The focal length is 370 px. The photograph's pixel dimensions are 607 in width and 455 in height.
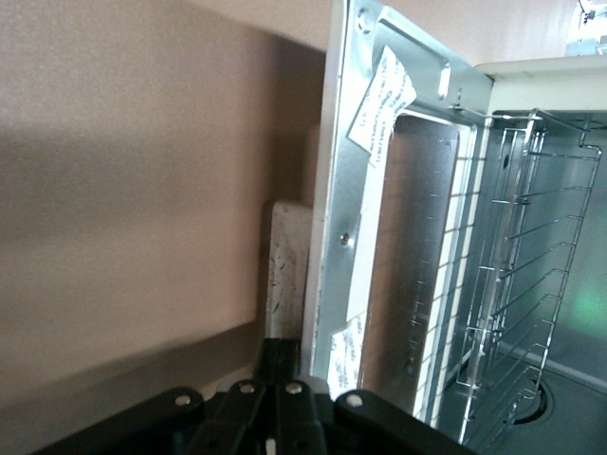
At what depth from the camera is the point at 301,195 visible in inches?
7.24

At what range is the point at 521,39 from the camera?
389 mm

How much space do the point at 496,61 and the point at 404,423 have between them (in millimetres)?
368

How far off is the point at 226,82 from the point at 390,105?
64 mm

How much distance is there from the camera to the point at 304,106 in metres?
0.174

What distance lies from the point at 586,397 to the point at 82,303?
472 mm

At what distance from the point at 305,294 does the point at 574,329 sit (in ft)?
1.343

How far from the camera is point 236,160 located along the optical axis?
151 millimetres

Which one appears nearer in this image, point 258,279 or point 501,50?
point 258,279

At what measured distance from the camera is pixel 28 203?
0.101 metres

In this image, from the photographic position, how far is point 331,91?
0.119 meters

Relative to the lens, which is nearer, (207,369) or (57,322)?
(57,322)

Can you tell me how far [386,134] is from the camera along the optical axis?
143 millimetres

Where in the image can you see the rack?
[522, 265]

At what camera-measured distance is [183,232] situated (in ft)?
0.458

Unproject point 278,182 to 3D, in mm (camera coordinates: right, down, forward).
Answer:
(-14, -21, 171)

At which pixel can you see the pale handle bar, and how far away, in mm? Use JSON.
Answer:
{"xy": [285, 256], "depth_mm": 154}

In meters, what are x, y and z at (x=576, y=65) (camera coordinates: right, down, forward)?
(0.147, -0.089, 0.199)

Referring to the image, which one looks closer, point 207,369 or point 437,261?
point 207,369
